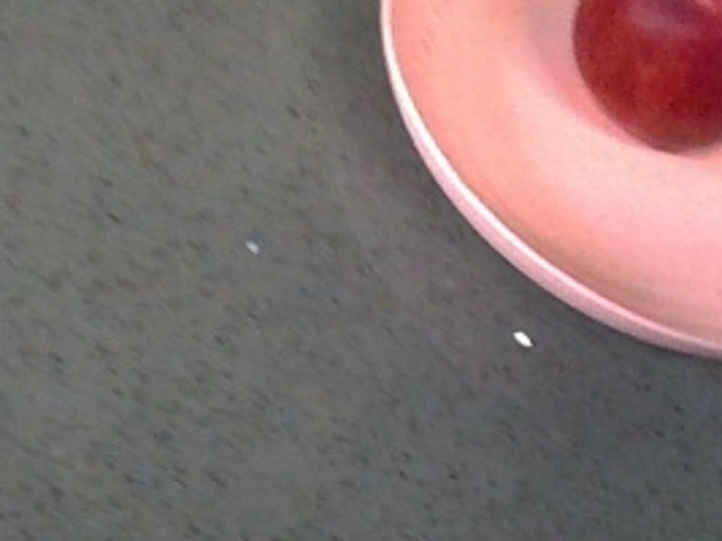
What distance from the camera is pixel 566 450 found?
0.31 meters

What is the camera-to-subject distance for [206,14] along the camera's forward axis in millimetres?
370

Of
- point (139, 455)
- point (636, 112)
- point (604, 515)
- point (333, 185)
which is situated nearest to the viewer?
point (139, 455)

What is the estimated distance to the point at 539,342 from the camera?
13.02 inches

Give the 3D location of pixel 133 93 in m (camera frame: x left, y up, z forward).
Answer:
(0.069, 0.054, 0.342)

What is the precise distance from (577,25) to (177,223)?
16.3 cm

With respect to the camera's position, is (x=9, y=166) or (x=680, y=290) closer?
(x=9, y=166)

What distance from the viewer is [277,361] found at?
0.30m

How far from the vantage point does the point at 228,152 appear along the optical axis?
338 millimetres

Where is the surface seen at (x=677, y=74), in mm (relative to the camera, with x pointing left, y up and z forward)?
(-103, 63, 353)

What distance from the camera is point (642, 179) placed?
14.92 inches

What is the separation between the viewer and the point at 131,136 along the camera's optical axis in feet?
1.09

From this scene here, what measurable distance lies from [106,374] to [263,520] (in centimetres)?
5.6

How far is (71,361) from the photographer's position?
0.28 meters

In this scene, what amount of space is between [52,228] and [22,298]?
2.5 centimetres

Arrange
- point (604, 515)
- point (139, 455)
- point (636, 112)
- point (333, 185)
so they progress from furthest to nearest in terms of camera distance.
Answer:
point (636, 112)
point (333, 185)
point (604, 515)
point (139, 455)

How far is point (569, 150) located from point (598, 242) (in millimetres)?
39

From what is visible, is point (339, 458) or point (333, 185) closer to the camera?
point (339, 458)

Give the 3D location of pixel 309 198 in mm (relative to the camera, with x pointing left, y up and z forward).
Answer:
(15, 21, 336)

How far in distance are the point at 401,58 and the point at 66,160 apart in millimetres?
109

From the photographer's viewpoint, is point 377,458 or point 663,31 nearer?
point 377,458

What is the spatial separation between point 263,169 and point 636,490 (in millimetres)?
149

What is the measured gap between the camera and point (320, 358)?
30.5cm
